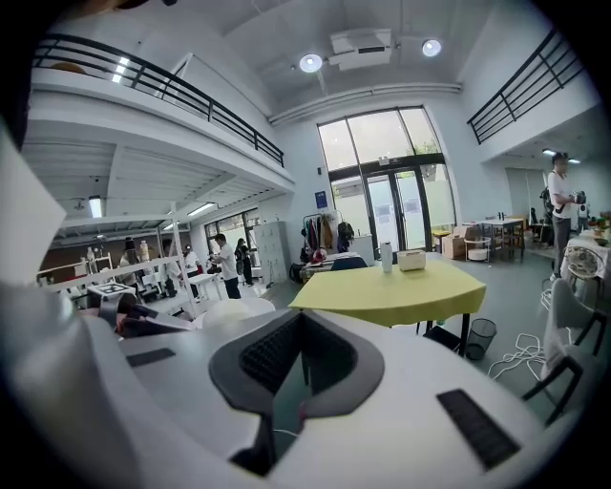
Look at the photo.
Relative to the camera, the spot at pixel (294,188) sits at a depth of 4256mm.
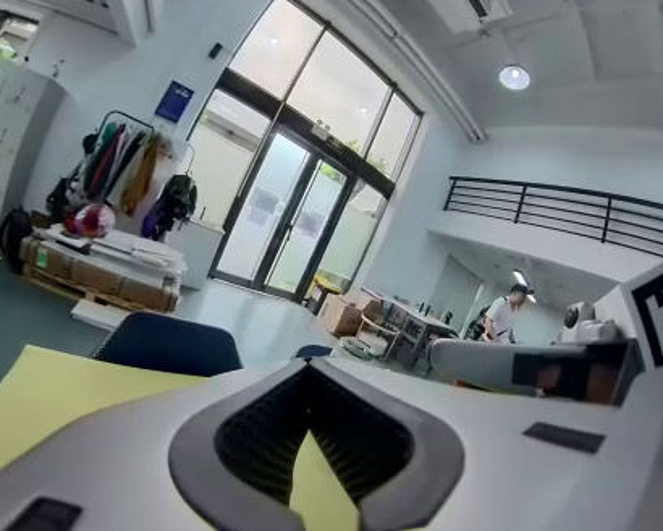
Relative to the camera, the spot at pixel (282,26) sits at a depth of 2627mm.
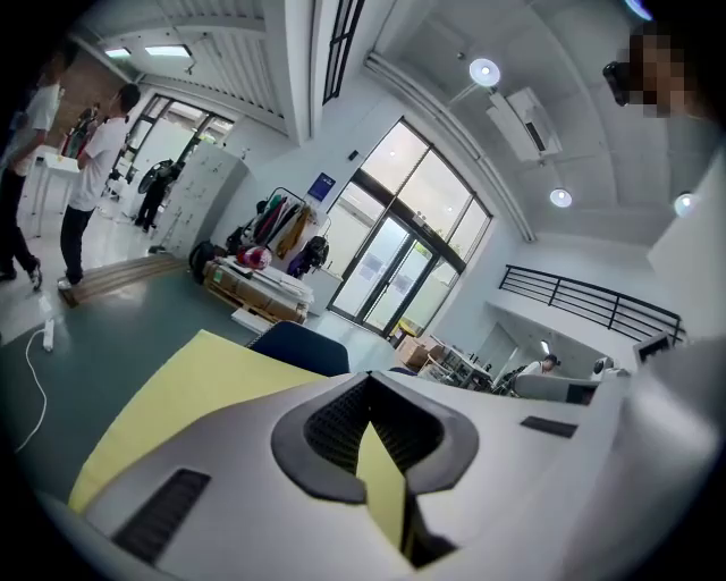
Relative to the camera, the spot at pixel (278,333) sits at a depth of 536mm.
